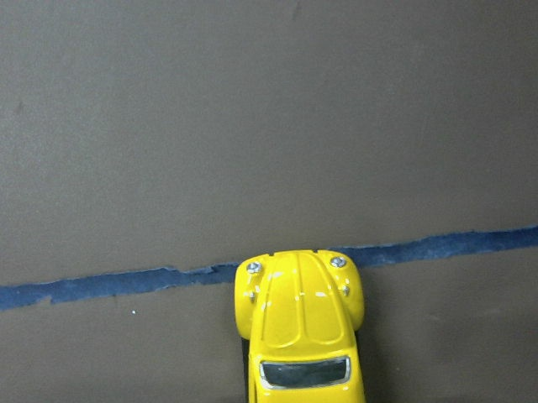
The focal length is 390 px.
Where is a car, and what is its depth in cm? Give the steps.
Position in the image: (299, 301)
Edges: (237, 328), (360, 326)
Apparent span = √((360 − 237)² + (328 − 326)²) = 123 px
Physical span ≈ 4.3 cm
Depth = focal length × physical span / apparent span = 390 × 4.3 / 123 = 13.6 cm
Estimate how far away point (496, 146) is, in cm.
16.3
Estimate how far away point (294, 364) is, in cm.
12.1
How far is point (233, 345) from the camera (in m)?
0.161
